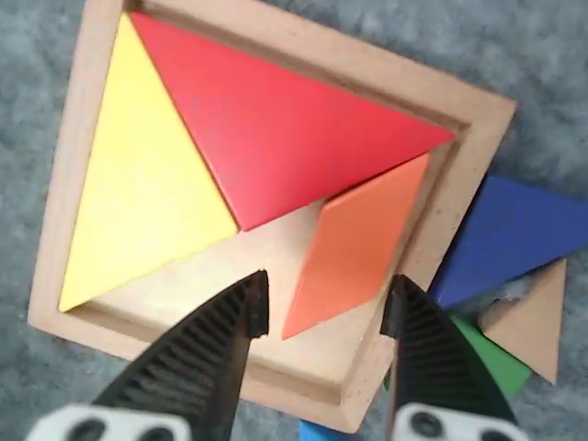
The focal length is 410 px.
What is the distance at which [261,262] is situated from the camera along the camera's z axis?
13.9 centimetres

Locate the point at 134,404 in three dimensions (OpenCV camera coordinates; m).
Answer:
(-0.032, 0.035, 0.079)

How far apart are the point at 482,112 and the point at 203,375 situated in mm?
100

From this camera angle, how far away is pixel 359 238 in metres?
0.13

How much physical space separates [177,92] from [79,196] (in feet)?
0.15

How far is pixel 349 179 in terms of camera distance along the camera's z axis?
122mm

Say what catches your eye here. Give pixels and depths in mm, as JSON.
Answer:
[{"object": "red triangle", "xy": [277, 120], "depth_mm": 118}, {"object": "dark blue triangle", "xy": [514, 231], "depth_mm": 127}, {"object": "orange parallelogram", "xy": [354, 243], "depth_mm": 127}, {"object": "square wooden tray", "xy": [473, 114], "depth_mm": 117}, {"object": "yellow triangle", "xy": [139, 184], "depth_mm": 126}, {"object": "tan triangle", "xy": [533, 317], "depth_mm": 135}]

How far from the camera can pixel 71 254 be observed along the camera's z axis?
13.3cm

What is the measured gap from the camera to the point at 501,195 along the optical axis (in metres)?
0.12

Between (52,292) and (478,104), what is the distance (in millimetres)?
145

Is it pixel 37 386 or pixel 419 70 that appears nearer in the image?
pixel 419 70

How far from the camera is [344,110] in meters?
0.12

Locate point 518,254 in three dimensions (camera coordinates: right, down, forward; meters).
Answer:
(0.067, 0.011, 0.129)

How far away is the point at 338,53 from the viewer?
0.11m

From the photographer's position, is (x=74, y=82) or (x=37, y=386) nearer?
(x=74, y=82)

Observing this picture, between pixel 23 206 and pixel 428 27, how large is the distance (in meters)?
0.14

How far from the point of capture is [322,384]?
0.15 metres
